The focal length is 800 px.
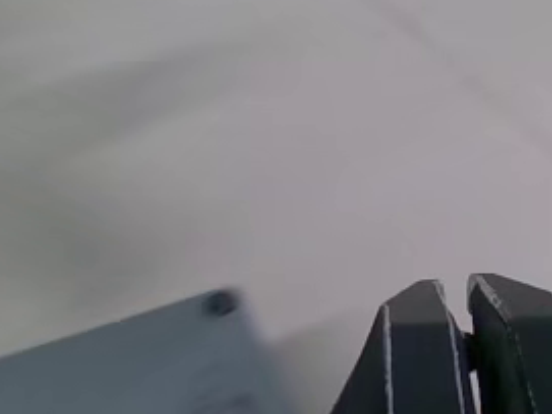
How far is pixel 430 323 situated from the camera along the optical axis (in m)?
0.079

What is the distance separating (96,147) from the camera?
1.083ft

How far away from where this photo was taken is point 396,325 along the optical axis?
0.079 m

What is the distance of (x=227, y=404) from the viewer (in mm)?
164

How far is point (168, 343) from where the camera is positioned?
0.583ft

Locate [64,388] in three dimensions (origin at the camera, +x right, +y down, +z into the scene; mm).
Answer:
(-44, 38, 170)

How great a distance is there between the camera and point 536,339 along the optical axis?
0.237 feet

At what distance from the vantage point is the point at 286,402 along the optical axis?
164mm

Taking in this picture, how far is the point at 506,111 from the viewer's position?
0.332 m

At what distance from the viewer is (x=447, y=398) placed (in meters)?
0.068

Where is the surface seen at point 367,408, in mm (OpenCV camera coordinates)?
(8, 18, 69)
